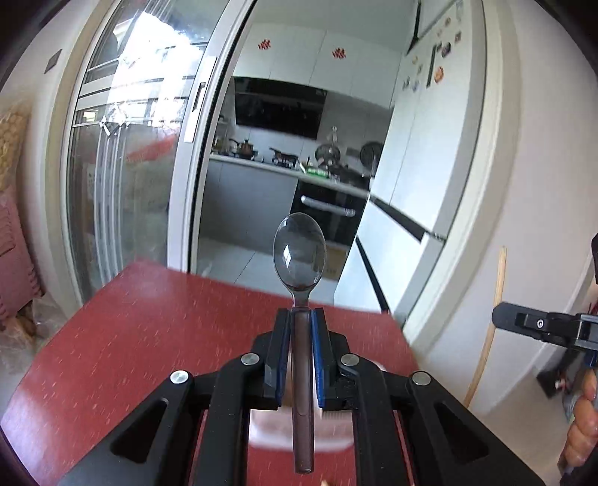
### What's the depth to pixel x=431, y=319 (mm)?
498 mm

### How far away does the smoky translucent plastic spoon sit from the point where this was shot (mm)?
130 mm

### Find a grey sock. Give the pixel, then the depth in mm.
I don't see the grey sock anywhere in the frame.

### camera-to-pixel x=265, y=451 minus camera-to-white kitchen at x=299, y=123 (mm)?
-1830 mm

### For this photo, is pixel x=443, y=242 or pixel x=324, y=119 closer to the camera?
pixel x=443, y=242

